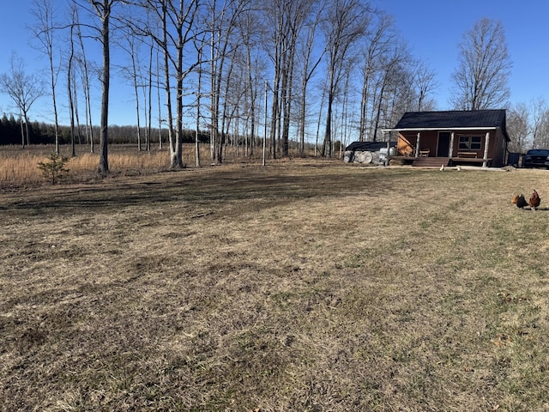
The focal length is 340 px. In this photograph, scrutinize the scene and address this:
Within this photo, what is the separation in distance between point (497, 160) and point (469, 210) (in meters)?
19.5

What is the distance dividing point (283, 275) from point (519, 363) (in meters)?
2.06

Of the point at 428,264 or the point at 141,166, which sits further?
the point at 141,166

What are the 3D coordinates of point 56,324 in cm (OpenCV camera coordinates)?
(-165, 89, 256)

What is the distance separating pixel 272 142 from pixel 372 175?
14029mm

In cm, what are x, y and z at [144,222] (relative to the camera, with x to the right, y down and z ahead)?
(-221, 28, 577)

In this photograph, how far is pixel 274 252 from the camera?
14.1 feet

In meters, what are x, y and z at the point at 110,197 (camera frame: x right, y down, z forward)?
(-4.01, -0.20, 8.27)

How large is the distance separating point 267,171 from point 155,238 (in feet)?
40.5

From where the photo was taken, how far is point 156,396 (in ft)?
6.08

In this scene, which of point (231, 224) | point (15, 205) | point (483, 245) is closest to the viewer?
point (483, 245)

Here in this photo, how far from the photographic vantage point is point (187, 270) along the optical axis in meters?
3.67

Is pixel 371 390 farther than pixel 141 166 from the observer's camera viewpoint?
No

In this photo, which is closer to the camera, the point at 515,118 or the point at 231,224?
the point at 231,224

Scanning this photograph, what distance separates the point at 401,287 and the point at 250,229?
269cm

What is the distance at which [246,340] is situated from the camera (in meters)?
2.41

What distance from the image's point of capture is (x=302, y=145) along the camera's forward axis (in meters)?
31.8

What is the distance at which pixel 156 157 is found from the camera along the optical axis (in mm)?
20859

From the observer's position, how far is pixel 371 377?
204 centimetres

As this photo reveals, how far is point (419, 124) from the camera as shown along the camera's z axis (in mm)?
22219

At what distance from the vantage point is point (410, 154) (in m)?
23.2

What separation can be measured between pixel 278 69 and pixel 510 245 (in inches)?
1013

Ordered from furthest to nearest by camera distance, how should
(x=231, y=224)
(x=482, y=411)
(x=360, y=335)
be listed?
(x=231, y=224)
(x=360, y=335)
(x=482, y=411)
